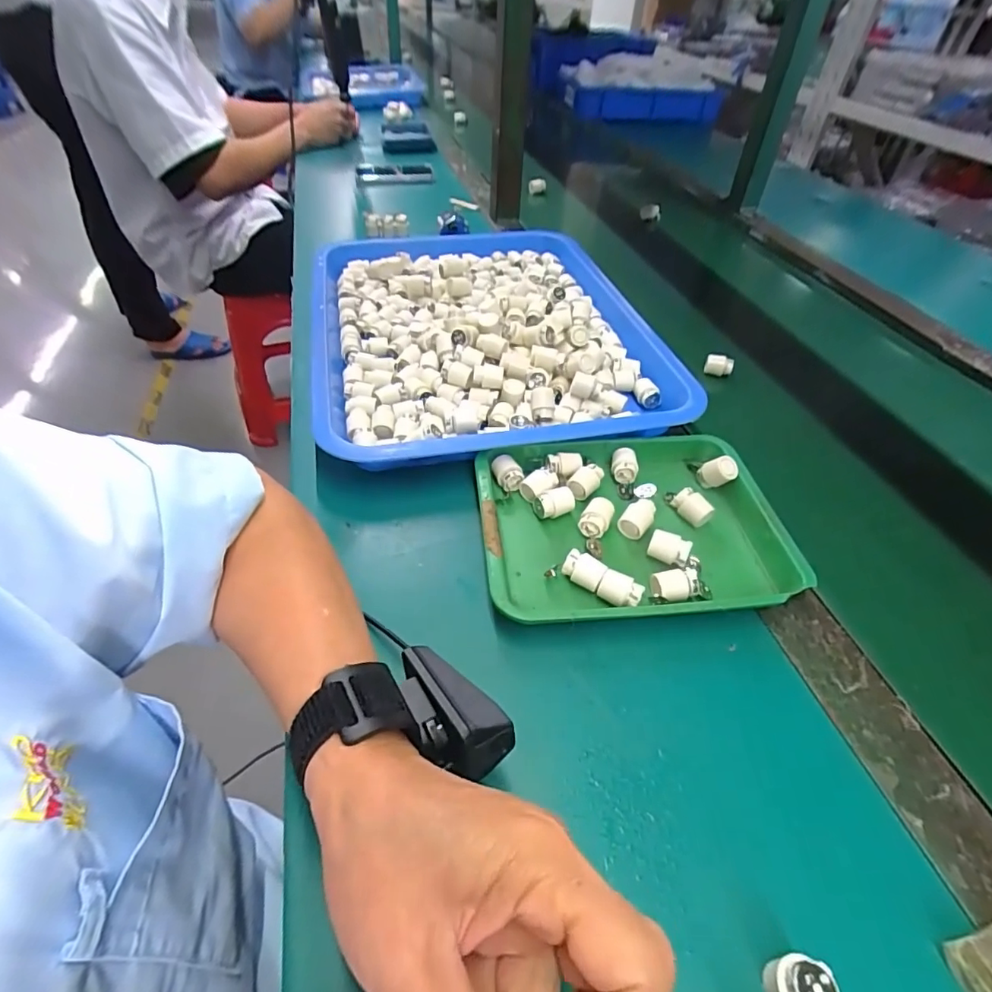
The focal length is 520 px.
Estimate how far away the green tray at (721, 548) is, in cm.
38.4
